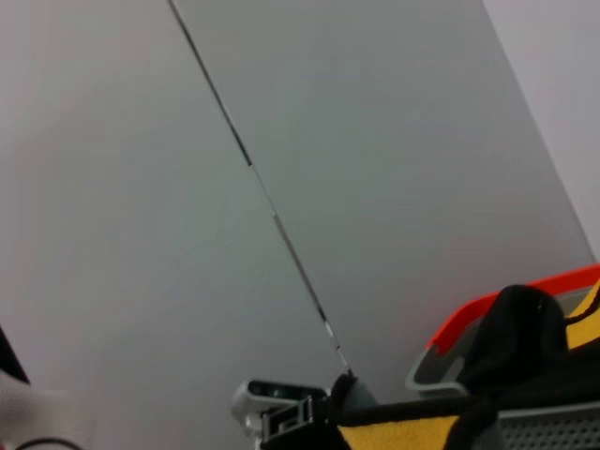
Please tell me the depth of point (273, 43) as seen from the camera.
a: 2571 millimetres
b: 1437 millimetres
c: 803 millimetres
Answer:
c: 803 millimetres
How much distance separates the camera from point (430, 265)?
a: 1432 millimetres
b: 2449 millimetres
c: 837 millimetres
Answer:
c: 837 millimetres
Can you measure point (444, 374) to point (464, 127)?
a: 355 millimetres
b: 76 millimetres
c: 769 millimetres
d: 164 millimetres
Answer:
a: 355 millimetres
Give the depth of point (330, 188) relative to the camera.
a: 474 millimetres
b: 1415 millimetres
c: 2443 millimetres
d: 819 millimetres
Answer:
d: 819 millimetres
